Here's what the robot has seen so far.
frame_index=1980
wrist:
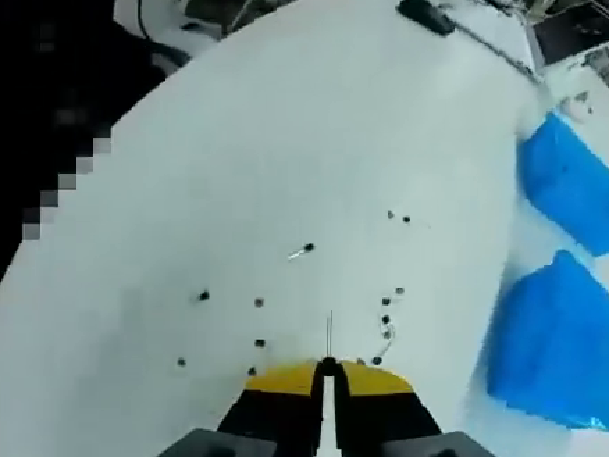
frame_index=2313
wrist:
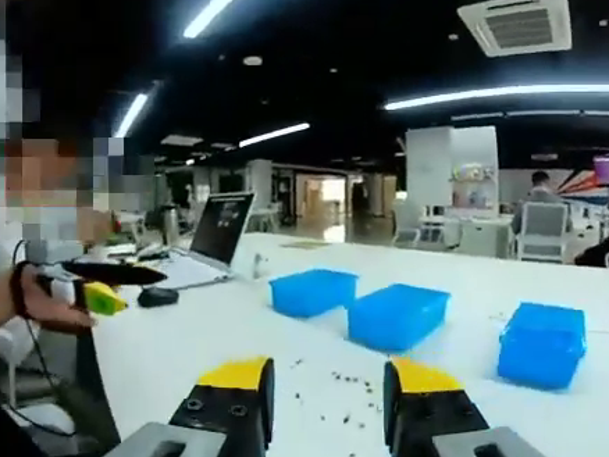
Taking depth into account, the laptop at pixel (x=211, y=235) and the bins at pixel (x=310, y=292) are 53.4cm apart.
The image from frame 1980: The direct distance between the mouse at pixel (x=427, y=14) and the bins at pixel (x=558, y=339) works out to 45.3cm.
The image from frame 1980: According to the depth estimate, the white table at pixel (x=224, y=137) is 21.5cm from the camera.
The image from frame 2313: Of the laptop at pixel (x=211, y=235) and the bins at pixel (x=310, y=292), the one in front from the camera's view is the bins.
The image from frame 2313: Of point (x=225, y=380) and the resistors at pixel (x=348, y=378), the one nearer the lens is point (x=225, y=380).
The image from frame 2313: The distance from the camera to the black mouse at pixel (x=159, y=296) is 56.4cm.
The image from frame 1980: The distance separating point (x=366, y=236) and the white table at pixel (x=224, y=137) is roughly 13.0cm.
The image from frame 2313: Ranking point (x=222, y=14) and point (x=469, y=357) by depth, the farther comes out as point (x=222, y=14).
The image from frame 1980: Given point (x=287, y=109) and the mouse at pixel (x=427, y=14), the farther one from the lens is the mouse at pixel (x=427, y=14).
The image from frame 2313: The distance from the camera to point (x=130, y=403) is 24.5cm.
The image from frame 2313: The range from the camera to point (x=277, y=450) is 20.7cm.
